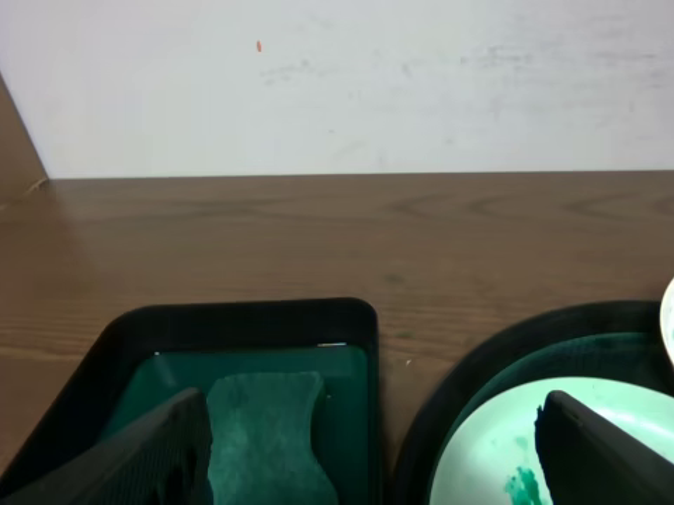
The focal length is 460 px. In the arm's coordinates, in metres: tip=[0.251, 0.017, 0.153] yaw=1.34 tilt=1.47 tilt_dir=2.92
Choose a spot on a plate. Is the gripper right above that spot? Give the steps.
Plate: at (487, 469)
Where the gripper would land: below the picture
Error right in the picture ≈ 0.056 m
Error up in the picture ≈ 0.085 m
Picture right, in the arm's axes = (cos(yaw), sin(yaw)) = (cos(1.34), sin(1.34)) = (0.229, 0.973)
Picture up, in the arm's axes = (-sin(yaw), cos(yaw)) = (-0.973, 0.229)
Move = error right × picture right + error up × picture up = 0.056 × (0.229, 0.973) + 0.085 × (-0.973, 0.229) = (-0.070, 0.074) m
Target = tip + move = (0.251, 0.017) + (-0.070, 0.074) = (0.181, 0.091) m
Distance to move = √((-0.070)² + 0.074²) = 0.102 m
Lined up (within 0.02 m)? 0.102 ≥ 0.02, so no
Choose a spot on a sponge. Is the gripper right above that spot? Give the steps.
Sponge: at (266, 472)
Where the gripper would land: below the picture
Error right in the picture ≈ -0.061 m
Error up in the picture ≈ 0.076 m
Picture right, in the arm's axes = (cos(yaw), sin(yaw)) = (cos(1.34), sin(1.34)) = (0.229, 0.973)
Picture up, in the arm's axes = (-sin(yaw), cos(yaw)) = (-0.973, 0.229)
Move = error right × picture right + error up × picture up = -0.061 × (0.229, 0.973) + 0.076 × (-0.973, 0.229) = (-0.088, -0.042) m
Target = tip + move = (0.251, 0.017) + (-0.088, -0.042) = (0.163, -0.025) m
Distance to move = √((-0.088)² + (-0.042)²) = 0.098 m
Lined up (within 0.02 m)? 0.098 ≥ 0.02, so no
